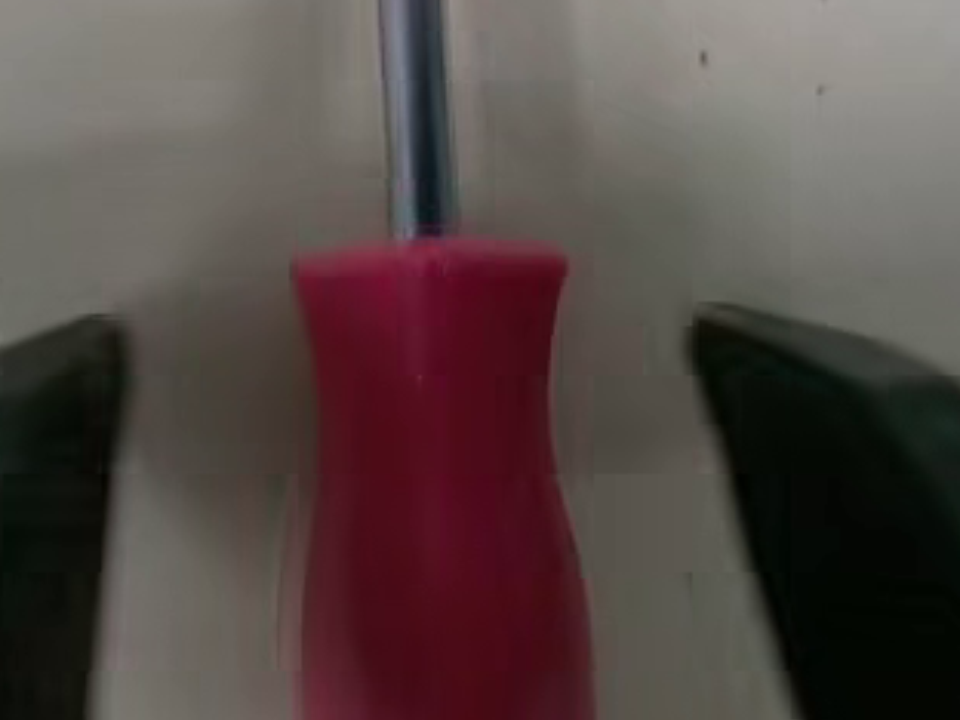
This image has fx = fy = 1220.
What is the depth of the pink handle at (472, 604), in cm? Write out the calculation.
Physical size ~ 2.2 cm
Opposite edges: (304, 611), (584, 600)
Size in pixels = sqrt((584 - 304)**2 + (611 - 600)**2) = 280 px
Distance = focal length * physical size / size in pixels = 1220 * 2.2 / 280 = 9.6 cm
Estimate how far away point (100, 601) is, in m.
0.093
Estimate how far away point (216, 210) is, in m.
0.101
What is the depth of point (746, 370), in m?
0.096
